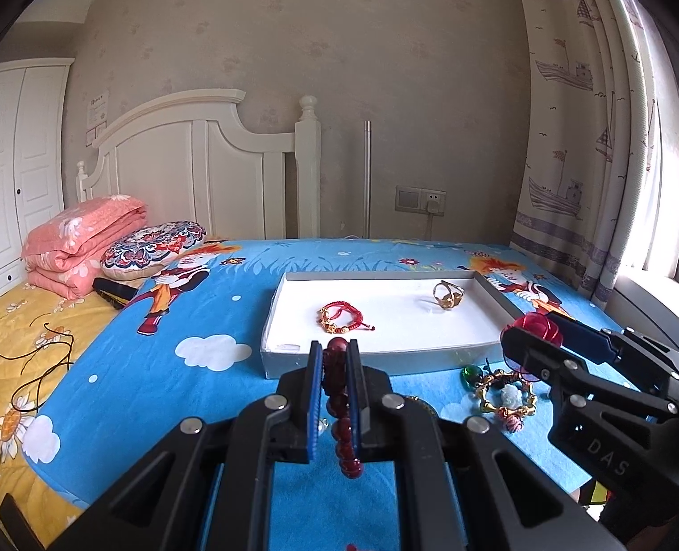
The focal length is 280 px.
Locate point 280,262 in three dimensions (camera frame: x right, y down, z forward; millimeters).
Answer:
(-107, -24, 492)

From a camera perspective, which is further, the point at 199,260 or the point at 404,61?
the point at 404,61

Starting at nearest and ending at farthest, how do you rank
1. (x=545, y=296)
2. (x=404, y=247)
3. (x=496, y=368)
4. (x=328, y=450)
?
(x=328, y=450), (x=496, y=368), (x=545, y=296), (x=404, y=247)

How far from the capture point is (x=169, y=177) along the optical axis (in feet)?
3.125

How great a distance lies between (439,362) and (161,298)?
0.386 meters

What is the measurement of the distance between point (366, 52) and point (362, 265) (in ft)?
2.611

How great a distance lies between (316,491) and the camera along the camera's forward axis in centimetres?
13.6

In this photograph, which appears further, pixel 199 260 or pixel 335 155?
pixel 335 155

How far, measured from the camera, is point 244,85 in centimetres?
82.0

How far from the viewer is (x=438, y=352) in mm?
229

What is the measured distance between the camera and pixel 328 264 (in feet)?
1.608

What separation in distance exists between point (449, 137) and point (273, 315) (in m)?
0.850

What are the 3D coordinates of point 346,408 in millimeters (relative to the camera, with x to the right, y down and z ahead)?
(3, 57, 109)

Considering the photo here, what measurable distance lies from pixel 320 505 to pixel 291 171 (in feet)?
3.060

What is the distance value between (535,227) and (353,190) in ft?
1.957

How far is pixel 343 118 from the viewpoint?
2.726 feet

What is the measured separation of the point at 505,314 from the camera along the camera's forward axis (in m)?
0.308

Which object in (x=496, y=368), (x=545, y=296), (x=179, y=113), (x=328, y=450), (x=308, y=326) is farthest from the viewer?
(x=179, y=113)

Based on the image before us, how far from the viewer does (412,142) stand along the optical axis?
827mm

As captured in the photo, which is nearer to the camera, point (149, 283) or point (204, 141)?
point (149, 283)

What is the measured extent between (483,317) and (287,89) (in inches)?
37.37

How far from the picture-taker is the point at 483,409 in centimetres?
18.6

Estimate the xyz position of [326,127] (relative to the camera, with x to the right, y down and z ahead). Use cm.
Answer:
(-4.3, -51.1, 85.1)
